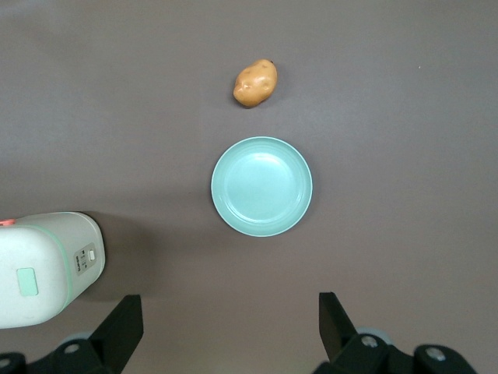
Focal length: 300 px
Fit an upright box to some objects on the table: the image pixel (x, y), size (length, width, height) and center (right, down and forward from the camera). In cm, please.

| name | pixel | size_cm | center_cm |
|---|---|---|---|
| brown potato | [257, 81] | [8.8, 6.4, 5.3] | [1.3, -19.0, 56.2] |
| turquoise plate | [261, 186] | [19.2, 19.1, 1.8] | [2.5, 0.1, 60.2] |

